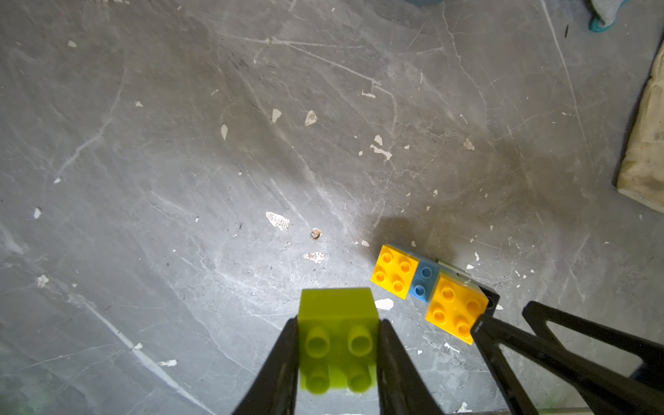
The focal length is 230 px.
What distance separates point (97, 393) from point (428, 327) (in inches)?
12.36

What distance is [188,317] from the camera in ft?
0.662

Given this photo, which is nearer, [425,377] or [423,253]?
[423,253]

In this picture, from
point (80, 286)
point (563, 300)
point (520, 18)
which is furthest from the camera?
point (563, 300)

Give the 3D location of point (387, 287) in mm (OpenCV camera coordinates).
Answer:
(46, 68, 199)

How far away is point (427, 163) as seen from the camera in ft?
0.771

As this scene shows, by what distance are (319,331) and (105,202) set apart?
7.75 inches

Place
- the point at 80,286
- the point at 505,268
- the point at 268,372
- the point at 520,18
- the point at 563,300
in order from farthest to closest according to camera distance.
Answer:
the point at 563,300
the point at 505,268
the point at 520,18
the point at 80,286
the point at 268,372

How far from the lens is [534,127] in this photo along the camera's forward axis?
26.1 cm

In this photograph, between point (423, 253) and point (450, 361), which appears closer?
point (423, 253)

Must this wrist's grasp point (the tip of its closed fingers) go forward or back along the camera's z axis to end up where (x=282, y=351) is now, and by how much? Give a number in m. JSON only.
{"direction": "back", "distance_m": 0.021}

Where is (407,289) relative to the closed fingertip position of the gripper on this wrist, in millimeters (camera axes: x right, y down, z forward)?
(61, 16, 95)

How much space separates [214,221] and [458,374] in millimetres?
326

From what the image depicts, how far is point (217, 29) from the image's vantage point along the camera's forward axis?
177mm

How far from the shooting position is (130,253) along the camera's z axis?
0.606 feet

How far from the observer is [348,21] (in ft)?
0.652

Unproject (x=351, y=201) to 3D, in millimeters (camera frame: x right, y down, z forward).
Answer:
(17, -2, 222)

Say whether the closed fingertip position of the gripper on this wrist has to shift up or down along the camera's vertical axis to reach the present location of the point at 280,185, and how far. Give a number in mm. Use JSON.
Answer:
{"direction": "up", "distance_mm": 65}

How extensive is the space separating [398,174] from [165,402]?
0.953 feet

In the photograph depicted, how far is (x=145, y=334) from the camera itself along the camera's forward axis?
196mm

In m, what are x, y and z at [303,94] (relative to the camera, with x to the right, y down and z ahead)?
(-0.025, -0.087, 0.198)

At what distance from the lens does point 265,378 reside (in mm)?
65

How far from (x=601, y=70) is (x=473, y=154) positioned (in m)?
0.195

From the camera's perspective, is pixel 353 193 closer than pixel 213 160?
No

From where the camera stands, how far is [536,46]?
24.7 centimetres

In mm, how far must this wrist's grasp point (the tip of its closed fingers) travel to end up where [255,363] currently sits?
175

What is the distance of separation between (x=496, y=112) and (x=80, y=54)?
36.0cm
